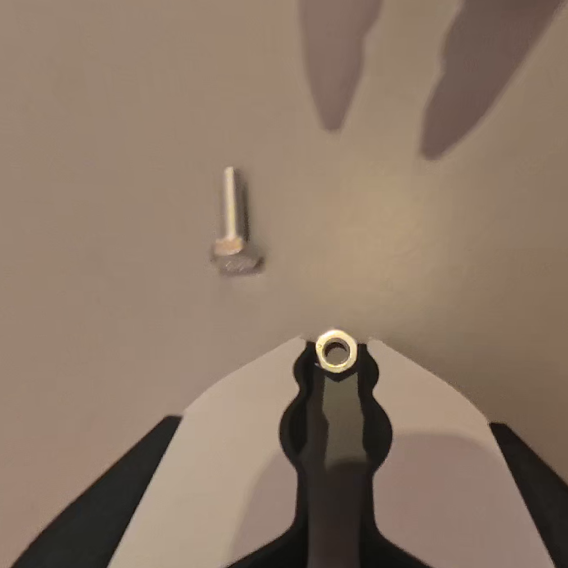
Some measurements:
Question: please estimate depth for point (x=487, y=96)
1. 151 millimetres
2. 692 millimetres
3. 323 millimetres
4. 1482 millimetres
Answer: 1. 151 millimetres

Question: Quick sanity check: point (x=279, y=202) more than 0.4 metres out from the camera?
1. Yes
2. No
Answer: 2. No

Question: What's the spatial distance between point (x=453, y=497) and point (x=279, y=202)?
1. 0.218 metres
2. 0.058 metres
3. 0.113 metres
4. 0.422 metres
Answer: 3. 0.113 metres

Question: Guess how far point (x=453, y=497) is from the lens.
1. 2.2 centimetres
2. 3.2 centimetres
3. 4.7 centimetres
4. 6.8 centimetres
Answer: 4. 6.8 centimetres

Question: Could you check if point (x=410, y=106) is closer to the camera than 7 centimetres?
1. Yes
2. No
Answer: 2. No

